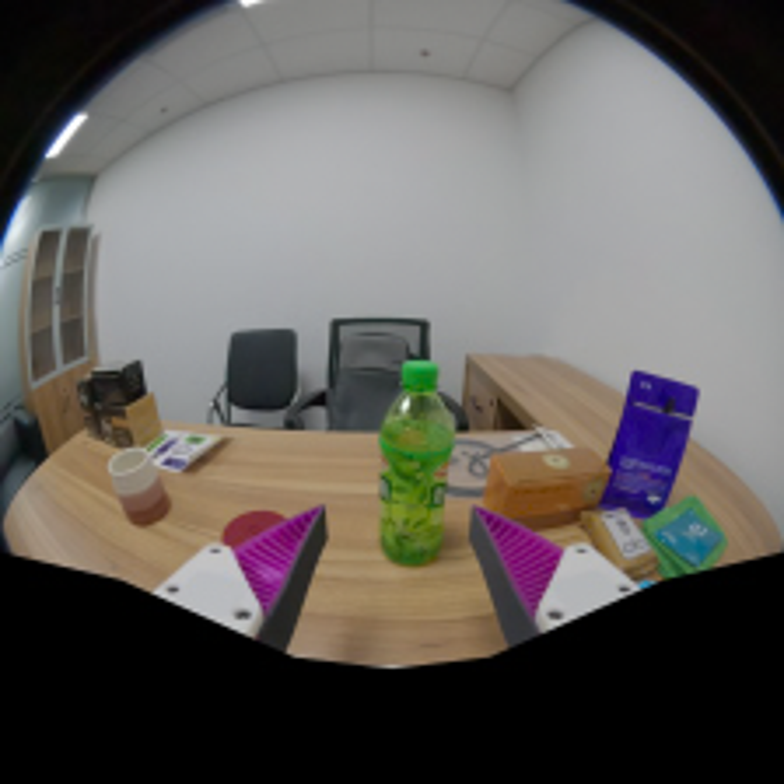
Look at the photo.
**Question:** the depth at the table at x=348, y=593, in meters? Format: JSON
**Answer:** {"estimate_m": 0.266}

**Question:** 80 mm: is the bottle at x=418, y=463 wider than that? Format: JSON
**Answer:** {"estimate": false}

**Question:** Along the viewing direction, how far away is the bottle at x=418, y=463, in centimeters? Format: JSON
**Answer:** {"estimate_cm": 24.3}

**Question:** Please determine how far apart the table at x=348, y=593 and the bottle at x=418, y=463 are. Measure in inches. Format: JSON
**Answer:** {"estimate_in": 6.6}

